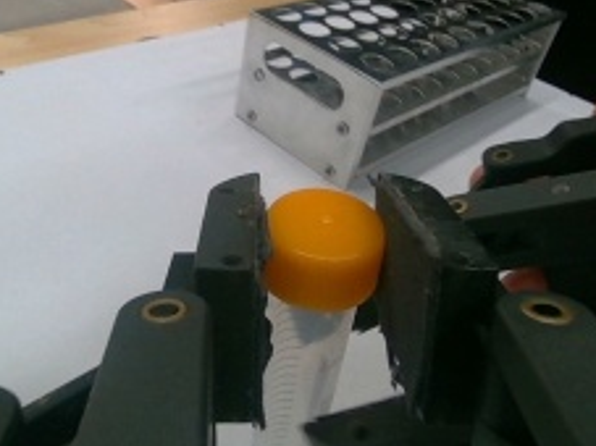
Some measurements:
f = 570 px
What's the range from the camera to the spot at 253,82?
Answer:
Around 364 mm
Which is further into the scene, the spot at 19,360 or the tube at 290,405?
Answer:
The spot at 19,360
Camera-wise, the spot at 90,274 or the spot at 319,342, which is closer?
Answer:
The spot at 319,342
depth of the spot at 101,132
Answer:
Around 347 mm
